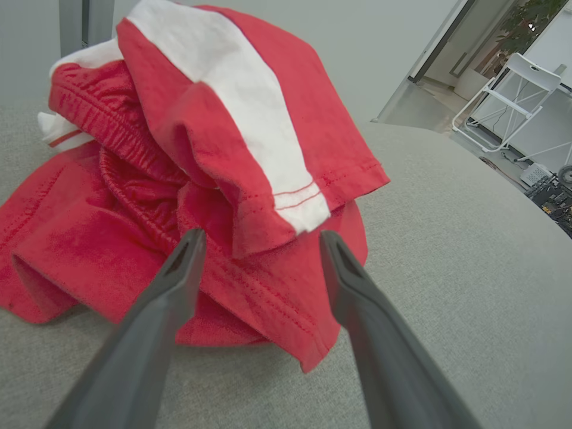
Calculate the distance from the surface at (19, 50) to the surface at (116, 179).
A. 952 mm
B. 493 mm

B

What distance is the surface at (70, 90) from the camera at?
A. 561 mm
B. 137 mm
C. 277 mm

B

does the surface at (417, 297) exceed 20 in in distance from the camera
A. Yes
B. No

B

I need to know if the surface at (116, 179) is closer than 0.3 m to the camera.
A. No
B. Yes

B

